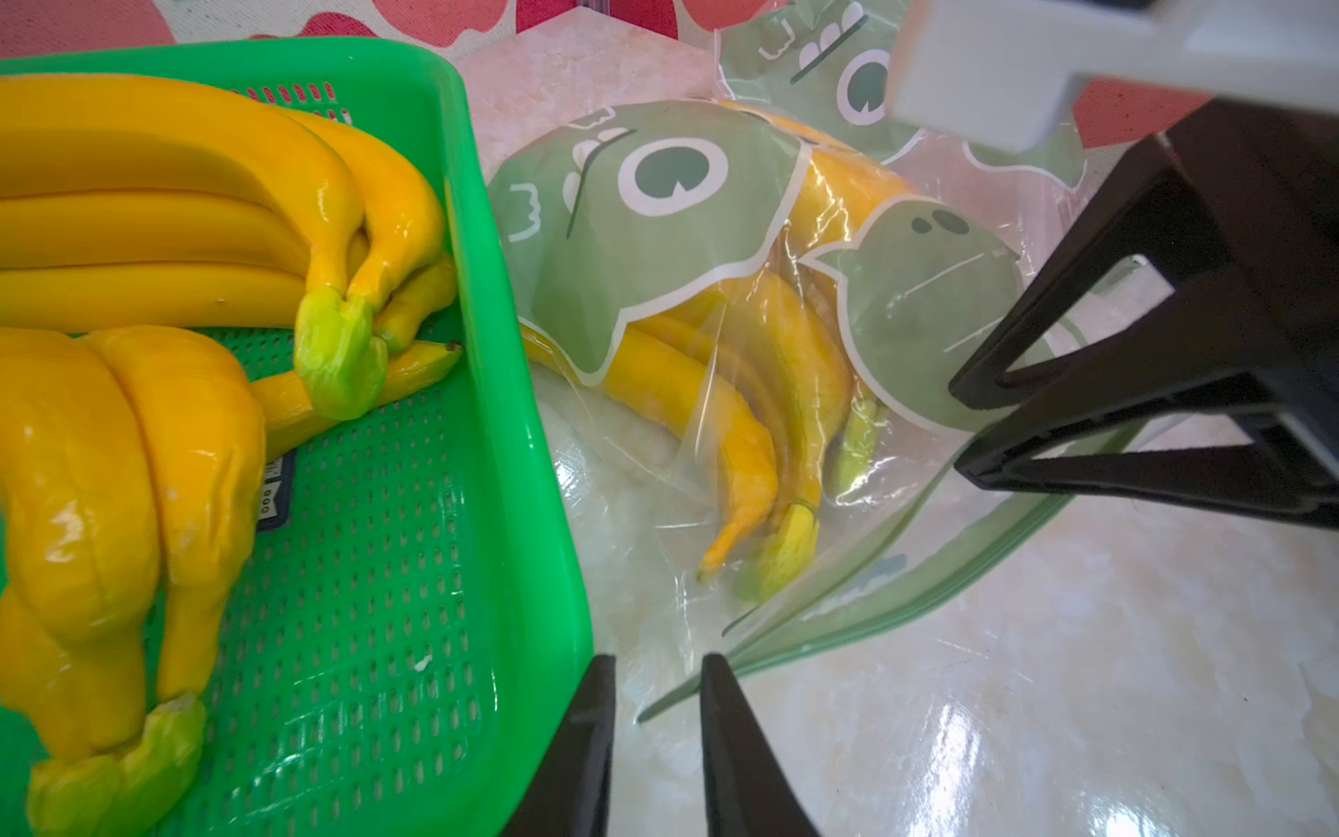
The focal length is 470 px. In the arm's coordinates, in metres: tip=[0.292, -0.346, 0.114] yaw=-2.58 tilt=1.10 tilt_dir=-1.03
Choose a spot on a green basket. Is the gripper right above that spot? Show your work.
Green basket: pixel (406, 637)
Going straight down, the gripper lands at: (650, 721)
Offset right in the image ≈ -0.096 m
Offset up in the image ≈ 0.025 m
Image right, in the arm's axes = (cos(yaw), sin(yaw)) = (cos(-2.58), sin(-2.58)) = (-0.846, -0.533)
Image up, in the arm's axes = (-sin(yaw), cos(yaw)) = (0.533, -0.846)
Move = offset right × image right + offset up × image up = -0.096 × (-0.846, -0.533) + 0.025 × (0.533, -0.846) = (0.095, 0.030) m
Target = tip + move = (0.292, -0.346) + (0.095, 0.030) = (0.387, -0.316) m
Distance to move = √(0.095² + 0.030²) = 0.100 m
Lined up (within 0.02 m)? 0.100 ≥ 0.02, so no
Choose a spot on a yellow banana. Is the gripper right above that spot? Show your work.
Yellow banana: pixel (183, 381)
Going straight down, the gripper lands at: (650, 721)
Offset right in the image ≈ -0.164 m
Offset up in the image ≈ 0.087 m
Image right, in the arm's axes = (cos(yaw), sin(yaw)) = (cos(-2.58), sin(-2.58)) = (-0.846, -0.533)
Image up, in the arm's axes = (-sin(yaw), cos(yaw)) = (0.533, -0.846)
Move = offset right × image right + offset up × image up = -0.164 × (-0.846, -0.533) + 0.087 × (0.533, -0.846) = (0.185, 0.014) m
Target = tip + move = (0.292, -0.346) + (0.185, 0.014) = (0.477, -0.332) m
Distance to move = √(0.185² + 0.014²) = 0.186 m
Lined up (within 0.02 m)? 0.186 ≥ 0.02, so no
